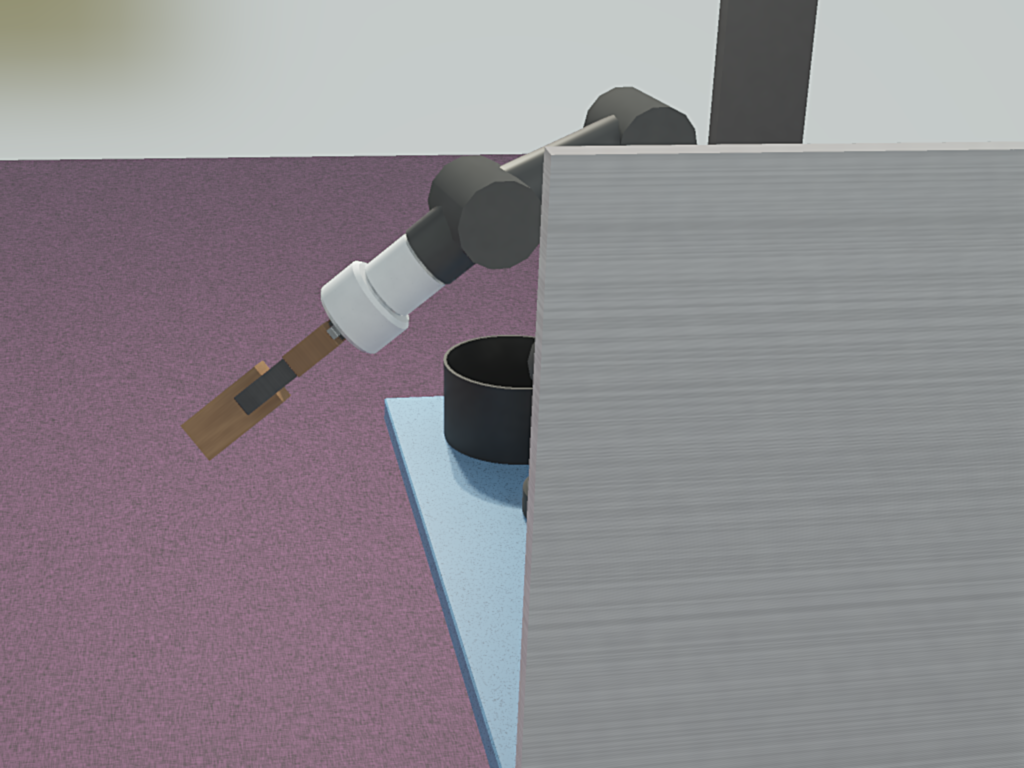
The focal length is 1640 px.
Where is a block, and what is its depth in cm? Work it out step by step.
Location: (229, 415)
Edges: (222, 393), (250, 428)
Size in pixels = √((250 - 222)² + (428 - 393)²) = 45 px
Physical size ≈ 4.3 cm
Distance = focal length × physical size / size in pixels = 1640 × 4.3 / 45 = 156.7 cm
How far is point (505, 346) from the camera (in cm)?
198.3
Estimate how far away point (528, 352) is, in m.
1.985
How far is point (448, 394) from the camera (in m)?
1.884
